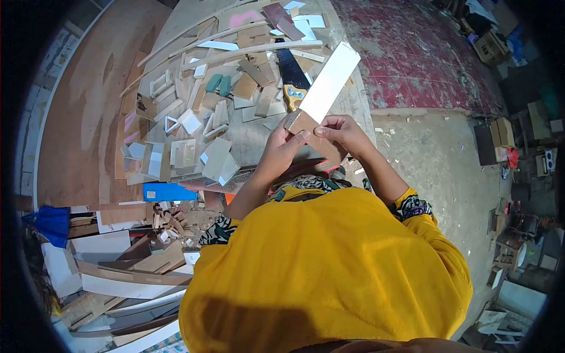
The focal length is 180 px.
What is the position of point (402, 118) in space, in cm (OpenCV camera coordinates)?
(91.5, -53.0, 123.2)

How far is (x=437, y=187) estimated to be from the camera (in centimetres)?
123.1

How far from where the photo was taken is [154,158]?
1.980 ft

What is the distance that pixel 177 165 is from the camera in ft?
1.868

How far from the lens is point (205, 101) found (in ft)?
1.979

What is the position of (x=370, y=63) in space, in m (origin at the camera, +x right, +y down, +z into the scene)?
(0.647, -0.994, 1.163)

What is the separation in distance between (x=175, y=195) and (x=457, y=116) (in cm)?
266.9

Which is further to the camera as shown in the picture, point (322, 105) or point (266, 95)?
point (266, 95)

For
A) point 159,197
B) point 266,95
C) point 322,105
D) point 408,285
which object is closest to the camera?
point 408,285

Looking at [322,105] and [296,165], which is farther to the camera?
[296,165]

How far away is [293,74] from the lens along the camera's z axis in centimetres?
57.8

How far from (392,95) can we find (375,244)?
1390 millimetres

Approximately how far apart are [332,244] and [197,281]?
0.621 feet

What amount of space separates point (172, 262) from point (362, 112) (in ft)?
5.329

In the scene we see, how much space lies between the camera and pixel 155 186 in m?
1.069

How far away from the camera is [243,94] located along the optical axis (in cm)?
59.1

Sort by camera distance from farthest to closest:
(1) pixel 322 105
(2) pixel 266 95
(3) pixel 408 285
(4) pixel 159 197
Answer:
(4) pixel 159 197
(2) pixel 266 95
(1) pixel 322 105
(3) pixel 408 285

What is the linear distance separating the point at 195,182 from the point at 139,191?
0.727 meters

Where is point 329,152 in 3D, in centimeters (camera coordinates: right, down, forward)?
(8.0, -6.5, 38.1)

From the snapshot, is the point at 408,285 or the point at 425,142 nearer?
the point at 408,285

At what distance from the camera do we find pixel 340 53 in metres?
0.272

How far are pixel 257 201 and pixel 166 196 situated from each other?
1228 millimetres

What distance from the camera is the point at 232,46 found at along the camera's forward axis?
0.602 m
